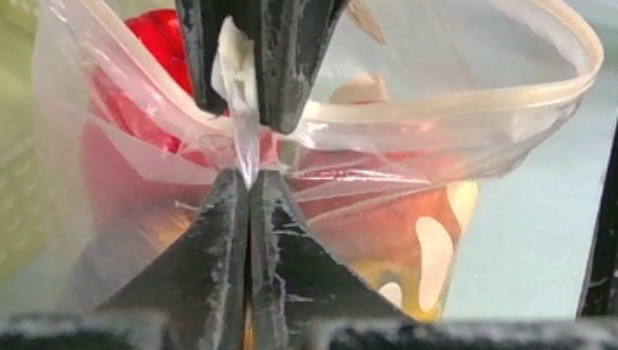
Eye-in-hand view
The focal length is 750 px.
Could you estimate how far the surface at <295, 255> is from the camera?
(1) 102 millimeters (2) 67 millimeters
(1)
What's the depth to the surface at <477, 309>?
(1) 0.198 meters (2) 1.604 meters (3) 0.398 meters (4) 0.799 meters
(3)
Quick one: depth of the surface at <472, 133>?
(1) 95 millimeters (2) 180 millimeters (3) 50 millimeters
(2)
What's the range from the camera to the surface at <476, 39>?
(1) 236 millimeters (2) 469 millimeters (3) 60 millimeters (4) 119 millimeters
(1)
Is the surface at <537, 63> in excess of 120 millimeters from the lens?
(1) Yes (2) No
(1)
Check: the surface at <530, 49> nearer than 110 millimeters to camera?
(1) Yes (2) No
(2)
